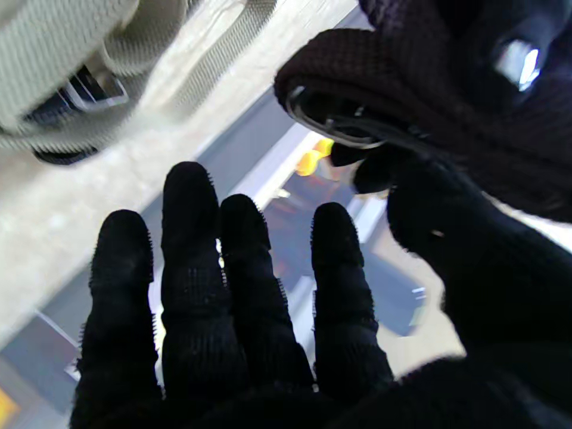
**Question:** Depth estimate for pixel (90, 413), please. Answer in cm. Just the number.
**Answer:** 7.8

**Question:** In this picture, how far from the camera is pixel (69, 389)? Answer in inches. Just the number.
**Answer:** 12.9

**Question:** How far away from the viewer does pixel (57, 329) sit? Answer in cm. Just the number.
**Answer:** 35.5

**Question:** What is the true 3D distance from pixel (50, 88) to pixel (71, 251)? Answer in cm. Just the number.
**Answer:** 25.2

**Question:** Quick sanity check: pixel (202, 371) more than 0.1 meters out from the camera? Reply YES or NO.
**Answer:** NO

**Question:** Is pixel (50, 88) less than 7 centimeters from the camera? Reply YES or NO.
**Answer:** NO

